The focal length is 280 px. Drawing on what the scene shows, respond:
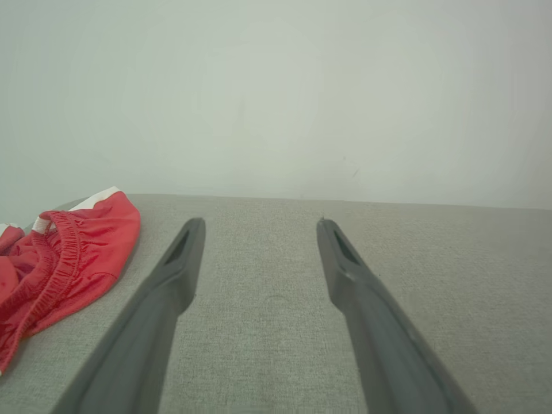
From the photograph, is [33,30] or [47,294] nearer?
[47,294]

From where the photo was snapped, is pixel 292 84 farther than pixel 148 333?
Yes

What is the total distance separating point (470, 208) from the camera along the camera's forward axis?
0.500 metres

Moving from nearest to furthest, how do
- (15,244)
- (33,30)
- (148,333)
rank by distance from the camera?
(148,333) < (15,244) < (33,30)

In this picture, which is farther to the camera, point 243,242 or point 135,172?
point 135,172

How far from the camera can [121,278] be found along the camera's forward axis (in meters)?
0.274

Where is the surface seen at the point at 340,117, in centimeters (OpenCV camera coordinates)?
(13.5, -19.0, 60.1)

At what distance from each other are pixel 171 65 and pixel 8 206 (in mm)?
552

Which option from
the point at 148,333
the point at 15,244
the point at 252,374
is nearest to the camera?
the point at 148,333

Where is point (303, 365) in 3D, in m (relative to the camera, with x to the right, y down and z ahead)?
(0.020, 0.119, 0.215)

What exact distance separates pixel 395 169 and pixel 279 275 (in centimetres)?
48.3

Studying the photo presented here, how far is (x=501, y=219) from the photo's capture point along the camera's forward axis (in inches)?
18.37

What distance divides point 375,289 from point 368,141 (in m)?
0.603

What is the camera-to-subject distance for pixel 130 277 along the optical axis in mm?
275

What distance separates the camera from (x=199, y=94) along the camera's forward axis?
55.5cm

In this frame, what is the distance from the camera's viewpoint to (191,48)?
51.8 cm

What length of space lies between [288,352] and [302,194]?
47.7 centimetres

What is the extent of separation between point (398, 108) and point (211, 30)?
41.2 cm

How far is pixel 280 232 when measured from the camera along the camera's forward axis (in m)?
0.369

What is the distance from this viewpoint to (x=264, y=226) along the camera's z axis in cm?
38.1

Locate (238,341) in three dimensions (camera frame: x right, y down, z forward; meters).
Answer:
(-0.031, 0.108, 0.225)

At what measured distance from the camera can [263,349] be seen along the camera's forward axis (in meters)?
0.221

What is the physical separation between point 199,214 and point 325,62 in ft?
1.287
